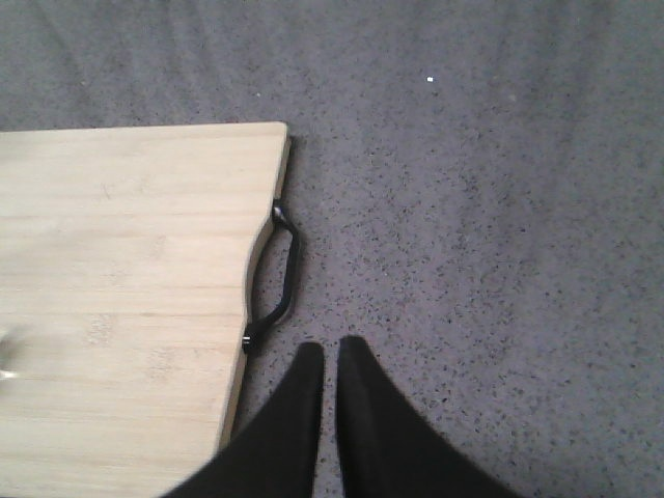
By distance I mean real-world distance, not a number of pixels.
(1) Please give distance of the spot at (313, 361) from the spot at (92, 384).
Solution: Estimated: 21.5 cm.
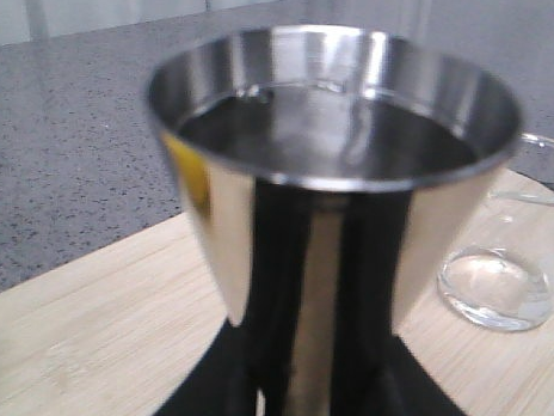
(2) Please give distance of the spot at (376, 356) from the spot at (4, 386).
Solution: Estimated: 15.1 cm.
